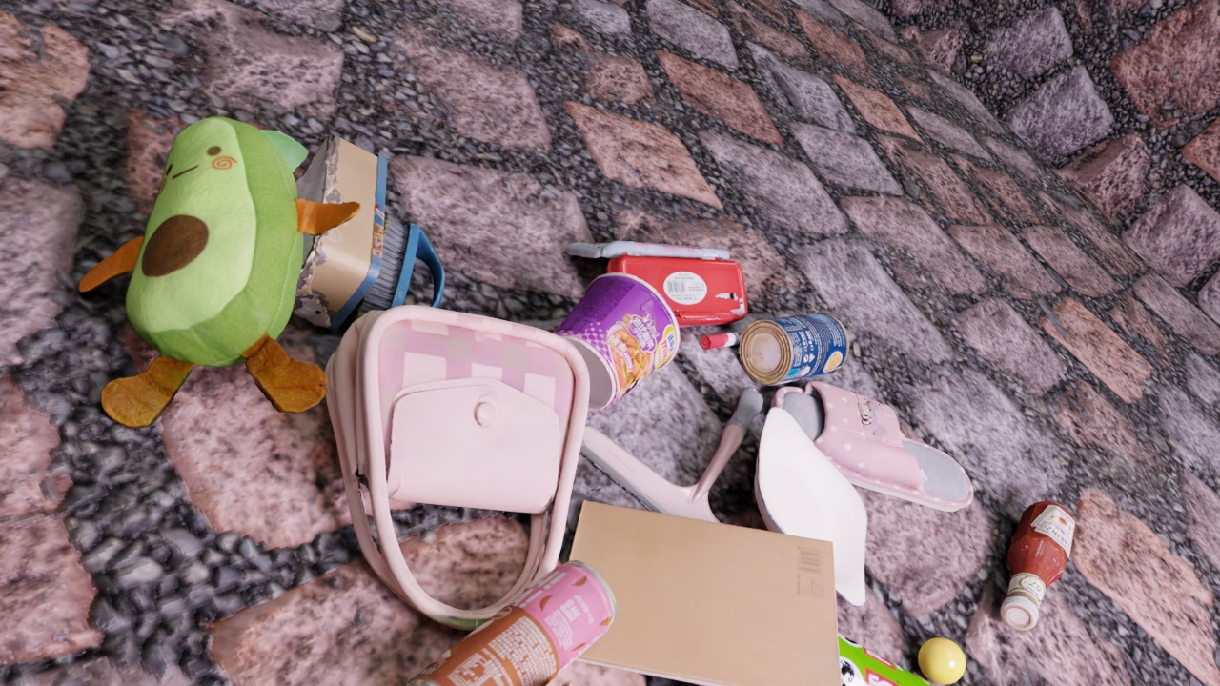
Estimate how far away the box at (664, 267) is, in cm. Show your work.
Edges: (569, 255), (742, 270)
Real span: about 19.8 cm
Apparent span = sqrt((742 - 569)^2 + (270 - 255)^2) = 174 px
Focal length: about 870 px
Depth = focal length * real span / apparent span = 870 * 19.8 / 174 = 99.0 cm
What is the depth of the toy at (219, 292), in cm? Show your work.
Edges: (278, 131), (280, 410)
Real span: about 20.1 cm
Apparent span = sqrt((280 - 278)^2 + (410 - 131)^2) = 279 px
Depth = focal length * real span / apparent span = 870 * 20.1 / 279 = 62.7 cm
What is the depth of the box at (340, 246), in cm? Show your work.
Edges: (334, 136), (329, 326)
Real span: about 16.5 cm
Apparent span = sqrt((334 - 329)^2 + (326 - 136)^2) = 190 px
Depth = focal length * real span / apparent span = 870 * 16.5 / 190 = 75.6 cm
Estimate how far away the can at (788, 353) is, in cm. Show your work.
Edges: (739, 352), (851, 338)
Real span: about 12.9 cm
Apparent span = sqrt((851 - 739)^2 + (352 - 338)^2) = 113 px
Depth = focal length * real span / apparent span = 870 * 12.9 / 113 = 99.3 cm
